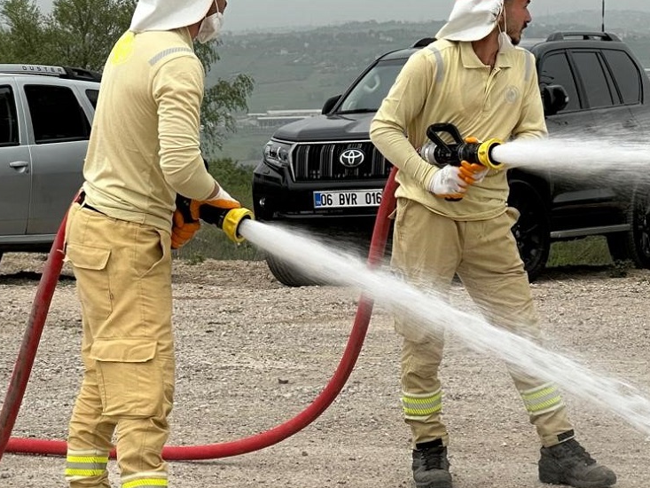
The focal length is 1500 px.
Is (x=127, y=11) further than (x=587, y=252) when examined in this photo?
Yes

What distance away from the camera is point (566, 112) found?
13.9 metres

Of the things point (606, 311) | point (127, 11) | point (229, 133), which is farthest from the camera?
point (229, 133)

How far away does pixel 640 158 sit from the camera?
575 centimetres

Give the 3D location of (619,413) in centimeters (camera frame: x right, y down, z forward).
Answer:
(133, 76, 682)

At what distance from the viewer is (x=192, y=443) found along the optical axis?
7474 mm

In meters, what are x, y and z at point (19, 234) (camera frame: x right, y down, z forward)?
(-2.91, -0.09, 14.27)

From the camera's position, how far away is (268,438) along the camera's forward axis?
6.68 metres

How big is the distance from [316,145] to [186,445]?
20.8 ft

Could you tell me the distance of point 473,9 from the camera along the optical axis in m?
6.32

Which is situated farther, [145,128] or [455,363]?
[455,363]

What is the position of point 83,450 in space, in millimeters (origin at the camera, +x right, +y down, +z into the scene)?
(-863, 737, 5359)

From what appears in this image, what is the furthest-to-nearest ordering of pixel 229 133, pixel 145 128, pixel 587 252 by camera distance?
pixel 229 133 → pixel 587 252 → pixel 145 128

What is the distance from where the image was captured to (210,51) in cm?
5520

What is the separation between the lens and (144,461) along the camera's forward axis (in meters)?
5.06

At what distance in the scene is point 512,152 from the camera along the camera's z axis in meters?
5.98

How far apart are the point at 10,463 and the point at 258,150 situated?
8.29 meters

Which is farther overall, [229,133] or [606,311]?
[229,133]

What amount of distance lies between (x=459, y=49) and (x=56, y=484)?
2.57 m

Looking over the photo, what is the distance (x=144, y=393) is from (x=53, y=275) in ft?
2.32

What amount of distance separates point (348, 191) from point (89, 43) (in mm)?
36480

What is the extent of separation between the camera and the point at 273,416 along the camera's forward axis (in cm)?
817

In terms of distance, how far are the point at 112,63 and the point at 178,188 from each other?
60cm
